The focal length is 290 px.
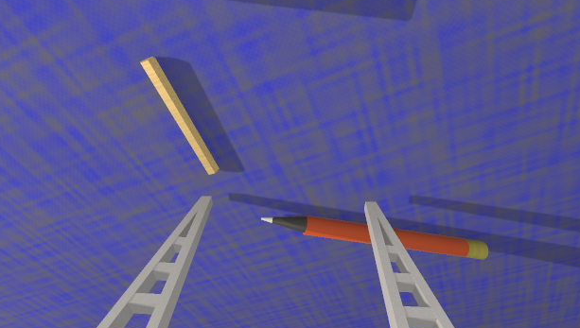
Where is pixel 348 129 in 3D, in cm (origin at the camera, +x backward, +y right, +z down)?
(-12.2, 2.4, -1.5)

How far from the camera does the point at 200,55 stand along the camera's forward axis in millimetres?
102

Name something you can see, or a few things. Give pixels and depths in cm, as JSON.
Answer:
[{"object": "pen", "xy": [362, 235], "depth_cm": 14.8}]

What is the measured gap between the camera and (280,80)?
0.109 m

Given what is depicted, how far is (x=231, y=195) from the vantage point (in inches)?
5.59

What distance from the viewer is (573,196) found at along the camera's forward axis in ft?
0.481

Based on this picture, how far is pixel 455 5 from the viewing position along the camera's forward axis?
0.310 feet

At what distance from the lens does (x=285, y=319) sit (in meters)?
0.213

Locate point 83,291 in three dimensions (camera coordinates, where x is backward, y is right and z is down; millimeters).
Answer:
(-188, -131, 80)

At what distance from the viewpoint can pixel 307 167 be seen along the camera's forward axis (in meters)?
0.133

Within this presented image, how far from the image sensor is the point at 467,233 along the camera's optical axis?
162mm
